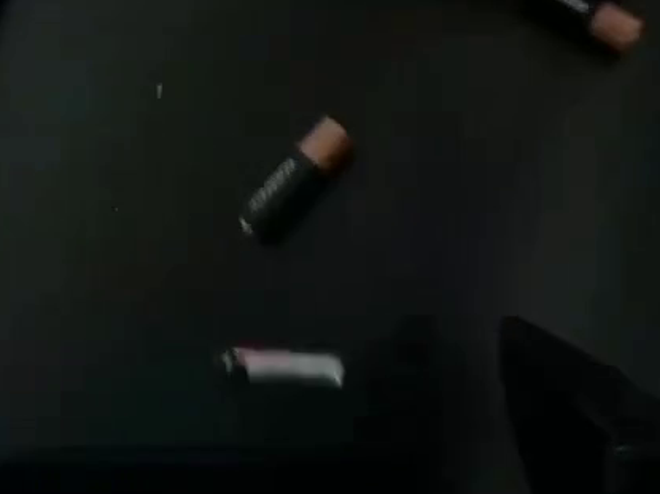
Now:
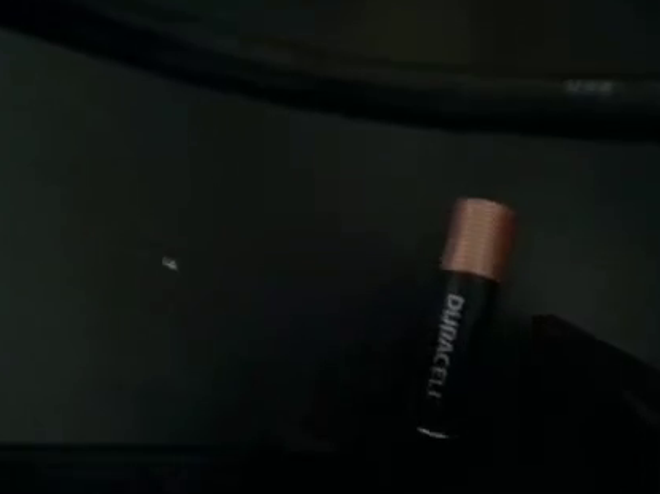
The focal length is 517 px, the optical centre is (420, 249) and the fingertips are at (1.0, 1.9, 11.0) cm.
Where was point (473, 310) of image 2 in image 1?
[298, 176]
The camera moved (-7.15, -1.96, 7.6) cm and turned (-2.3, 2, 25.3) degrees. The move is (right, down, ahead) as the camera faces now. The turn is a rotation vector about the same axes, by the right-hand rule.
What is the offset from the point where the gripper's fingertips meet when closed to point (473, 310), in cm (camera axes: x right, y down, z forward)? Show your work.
In image 1: (298, 176)
Lens distortion: small
Corrected for the turn = (298, 176) rotated by (2.3, -2, -25.3) degrees = (254, 219)
Shift in x = 254 - 473 = -219 px
Pixels from centre = 254 - 420 = -166 px
Depth = (focal length * move right - pixels from centre * move ahead) / shift = (517 * (-7.15) - (-166) * 7.6) / (-219) = (-3696.55 - (-1261.6)) / (-219) = -2434.95 / (-219) = 11.1 cm
Right of the camera = (x - centre x) * depth / focal length = (473 - 420) * 11.1 / 517 = 1.1 cm
Down from the camera = (y - centre y) * depth / focal length = (310 - 249) * 11.1 / 517 = 1.3 cm
From the fingertips = (right, down, depth) - fingertips = (1.1, 1.3, 11.1) - (1.0, 1.9, 11.0) = (0.1, -0.6, 0.1) cm
Between the fingers? yes
